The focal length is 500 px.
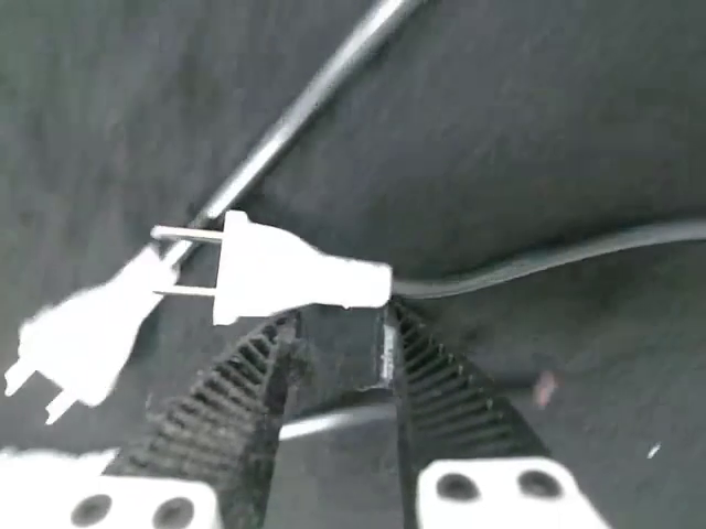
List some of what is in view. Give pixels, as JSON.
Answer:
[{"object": "white two-prong plug", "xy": [292, 276]}]

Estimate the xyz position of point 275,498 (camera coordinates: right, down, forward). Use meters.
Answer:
(-0.023, 0.077, 0.159)

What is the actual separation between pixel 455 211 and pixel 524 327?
0.037m

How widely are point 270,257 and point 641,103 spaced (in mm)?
83

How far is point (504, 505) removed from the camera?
0.073 metres

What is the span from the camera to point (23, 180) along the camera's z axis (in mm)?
115

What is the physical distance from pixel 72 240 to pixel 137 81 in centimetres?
4.4

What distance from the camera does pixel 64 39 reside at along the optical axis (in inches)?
3.96

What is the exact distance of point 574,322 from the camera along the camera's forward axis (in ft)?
0.408

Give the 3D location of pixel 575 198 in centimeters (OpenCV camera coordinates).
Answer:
(5.0, -1.3, 11.0)

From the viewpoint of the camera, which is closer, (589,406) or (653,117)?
(653,117)

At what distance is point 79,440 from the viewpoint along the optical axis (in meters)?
0.154

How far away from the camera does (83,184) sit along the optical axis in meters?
0.115

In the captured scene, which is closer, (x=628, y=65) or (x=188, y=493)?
(x=188, y=493)

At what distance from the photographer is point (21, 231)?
0.399 ft

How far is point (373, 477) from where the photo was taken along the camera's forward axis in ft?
0.502

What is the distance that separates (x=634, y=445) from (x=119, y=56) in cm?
16.3

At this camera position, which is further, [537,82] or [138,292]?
[138,292]
